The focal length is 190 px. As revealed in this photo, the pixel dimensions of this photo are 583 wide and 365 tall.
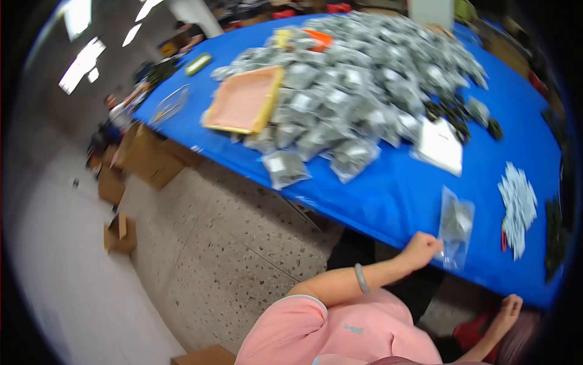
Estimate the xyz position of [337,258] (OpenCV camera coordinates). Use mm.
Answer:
(168, 260, 605)

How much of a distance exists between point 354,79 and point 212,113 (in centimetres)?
60.7

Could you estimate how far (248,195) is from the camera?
4.867 feet

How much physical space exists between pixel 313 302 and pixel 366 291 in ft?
0.44

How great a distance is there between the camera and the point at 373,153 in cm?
43.2

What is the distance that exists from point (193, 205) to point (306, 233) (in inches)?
45.73

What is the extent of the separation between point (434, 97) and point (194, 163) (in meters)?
1.94

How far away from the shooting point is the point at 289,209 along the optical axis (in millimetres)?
1331

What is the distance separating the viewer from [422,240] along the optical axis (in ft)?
0.97

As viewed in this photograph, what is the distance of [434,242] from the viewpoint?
0.29 m

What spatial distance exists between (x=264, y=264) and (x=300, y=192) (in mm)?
915

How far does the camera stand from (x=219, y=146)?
687mm

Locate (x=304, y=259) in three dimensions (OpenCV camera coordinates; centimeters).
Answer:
(9.3, 47.7, 113.4)

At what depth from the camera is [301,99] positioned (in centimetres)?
46.2

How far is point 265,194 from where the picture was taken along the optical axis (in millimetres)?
1427

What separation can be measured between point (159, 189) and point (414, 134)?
261.2 centimetres

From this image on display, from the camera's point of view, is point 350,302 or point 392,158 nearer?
point 350,302

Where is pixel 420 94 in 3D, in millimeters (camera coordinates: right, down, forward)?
(407, -284, 426)

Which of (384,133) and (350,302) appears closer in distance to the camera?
(350,302)

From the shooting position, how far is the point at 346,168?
1.435ft
